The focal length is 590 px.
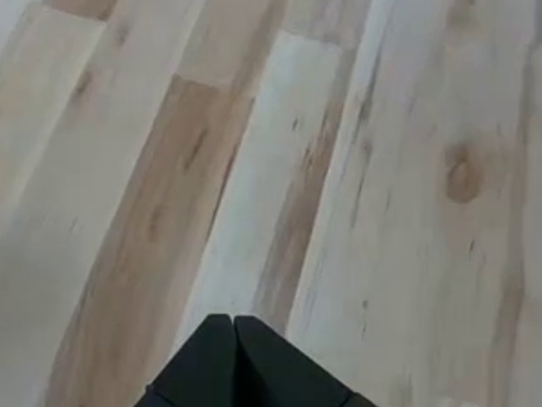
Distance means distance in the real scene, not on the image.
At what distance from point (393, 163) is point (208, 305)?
0.388 ft

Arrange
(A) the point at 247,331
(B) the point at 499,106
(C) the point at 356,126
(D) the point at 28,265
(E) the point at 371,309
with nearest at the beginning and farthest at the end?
(A) the point at 247,331 < (D) the point at 28,265 < (E) the point at 371,309 < (C) the point at 356,126 < (B) the point at 499,106

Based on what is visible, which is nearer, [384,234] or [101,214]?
[101,214]

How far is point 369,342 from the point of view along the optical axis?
259 mm

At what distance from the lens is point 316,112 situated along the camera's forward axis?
1.016 feet

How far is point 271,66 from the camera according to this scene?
318 millimetres

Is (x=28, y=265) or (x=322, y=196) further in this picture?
(x=322, y=196)

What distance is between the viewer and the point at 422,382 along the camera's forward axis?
0.26 m

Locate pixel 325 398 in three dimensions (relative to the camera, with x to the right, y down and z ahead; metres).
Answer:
(0.007, 0.024, 0.073)

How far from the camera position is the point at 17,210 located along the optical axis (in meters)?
0.26

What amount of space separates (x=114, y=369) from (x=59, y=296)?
0.130 feet

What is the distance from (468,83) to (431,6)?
0.05 metres

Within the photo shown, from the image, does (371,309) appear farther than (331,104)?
No

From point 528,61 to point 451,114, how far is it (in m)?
0.06

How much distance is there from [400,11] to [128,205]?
7.62 inches

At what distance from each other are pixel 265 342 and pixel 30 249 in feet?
0.62

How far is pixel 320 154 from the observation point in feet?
0.98

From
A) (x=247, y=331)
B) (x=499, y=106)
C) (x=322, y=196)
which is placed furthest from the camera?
(x=499, y=106)

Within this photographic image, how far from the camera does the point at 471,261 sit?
0.29 m

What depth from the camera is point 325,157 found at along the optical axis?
29.8cm

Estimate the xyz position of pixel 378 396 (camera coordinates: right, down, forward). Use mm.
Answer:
(44, 80, 249)

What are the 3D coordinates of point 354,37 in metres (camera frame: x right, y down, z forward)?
(0.044, -0.090, 0.338)

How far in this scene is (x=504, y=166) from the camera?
1.034 feet
